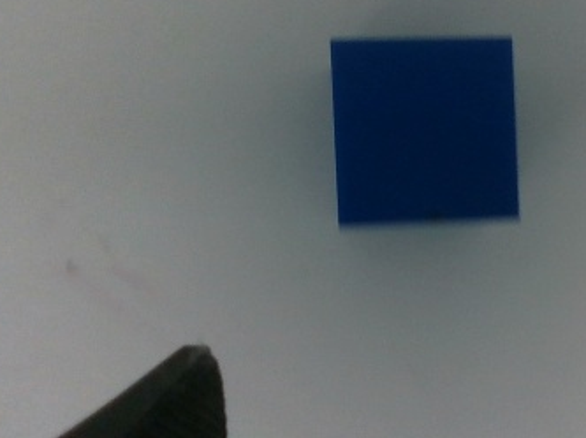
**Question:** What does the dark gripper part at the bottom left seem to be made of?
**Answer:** It might be black plastic or rubber, but it is too dark to be sure.

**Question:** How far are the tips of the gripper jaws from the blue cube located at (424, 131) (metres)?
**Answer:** 0.113

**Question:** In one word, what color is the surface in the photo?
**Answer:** Gray

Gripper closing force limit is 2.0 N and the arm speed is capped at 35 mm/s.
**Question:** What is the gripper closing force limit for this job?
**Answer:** The gripper closing force limit is 2.0 N.

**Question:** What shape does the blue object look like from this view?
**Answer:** It looks like a square.

